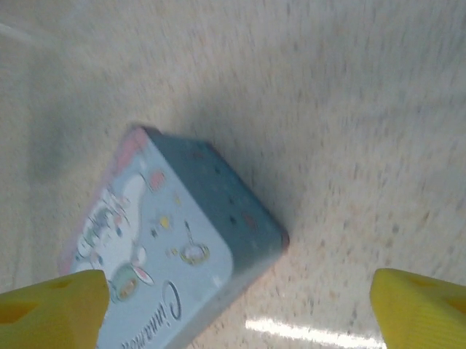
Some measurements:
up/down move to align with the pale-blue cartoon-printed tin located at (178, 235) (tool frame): down by 3.5 centimetres
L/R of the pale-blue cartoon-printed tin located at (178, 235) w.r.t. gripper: left
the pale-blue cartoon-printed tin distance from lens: 17.2 centimetres
